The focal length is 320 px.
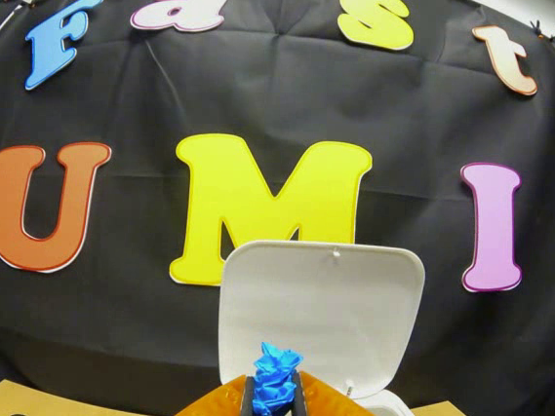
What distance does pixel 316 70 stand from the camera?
0.563 metres

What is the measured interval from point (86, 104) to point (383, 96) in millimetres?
586

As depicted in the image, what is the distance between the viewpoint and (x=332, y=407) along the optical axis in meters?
0.096

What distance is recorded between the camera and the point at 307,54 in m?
0.565

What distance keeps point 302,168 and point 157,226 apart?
0.888 ft

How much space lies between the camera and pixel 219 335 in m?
0.246

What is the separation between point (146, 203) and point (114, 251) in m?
0.110

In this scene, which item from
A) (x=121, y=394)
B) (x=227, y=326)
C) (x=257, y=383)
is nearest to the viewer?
(x=257, y=383)

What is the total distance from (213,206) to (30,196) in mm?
368

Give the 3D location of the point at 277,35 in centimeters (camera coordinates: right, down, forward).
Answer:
(0.1, -41.6, 56.6)

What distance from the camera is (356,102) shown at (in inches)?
22.22

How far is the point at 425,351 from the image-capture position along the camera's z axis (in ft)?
1.629

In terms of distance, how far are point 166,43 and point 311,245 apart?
1.913ft

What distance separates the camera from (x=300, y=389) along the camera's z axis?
0.114 metres

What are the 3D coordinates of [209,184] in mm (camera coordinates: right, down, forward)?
(-113, -46, 512)

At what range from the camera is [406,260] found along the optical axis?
24.4cm

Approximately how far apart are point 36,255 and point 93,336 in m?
0.201

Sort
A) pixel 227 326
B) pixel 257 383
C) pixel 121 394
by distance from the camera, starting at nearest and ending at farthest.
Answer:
pixel 257 383 < pixel 227 326 < pixel 121 394

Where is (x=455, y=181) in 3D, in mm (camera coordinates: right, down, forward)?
(349, -70, 547)

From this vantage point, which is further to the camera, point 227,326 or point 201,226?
point 201,226

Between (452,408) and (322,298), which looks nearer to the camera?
(322,298)

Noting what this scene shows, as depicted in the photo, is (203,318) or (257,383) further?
(203,318)

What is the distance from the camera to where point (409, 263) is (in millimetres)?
245
